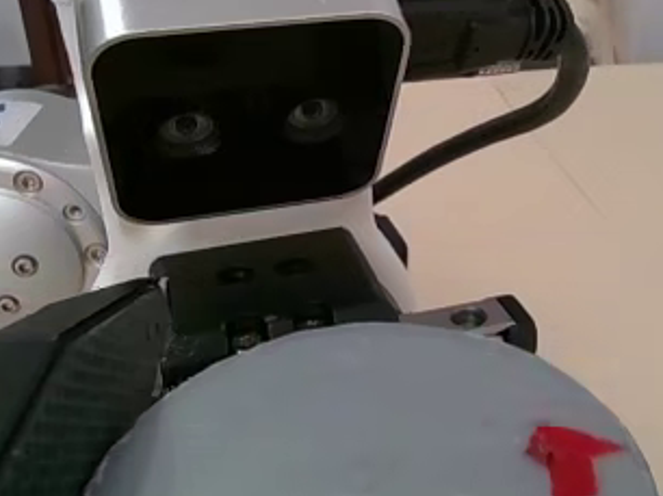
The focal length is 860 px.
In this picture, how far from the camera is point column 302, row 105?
0.124 m
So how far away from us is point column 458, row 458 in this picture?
0.072 m
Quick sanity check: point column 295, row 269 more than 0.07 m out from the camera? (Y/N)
Y
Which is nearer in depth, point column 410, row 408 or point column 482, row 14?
point column 410, row 408
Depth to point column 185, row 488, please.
0.071 m
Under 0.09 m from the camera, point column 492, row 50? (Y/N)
N
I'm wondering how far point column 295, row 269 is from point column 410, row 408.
0.070 m
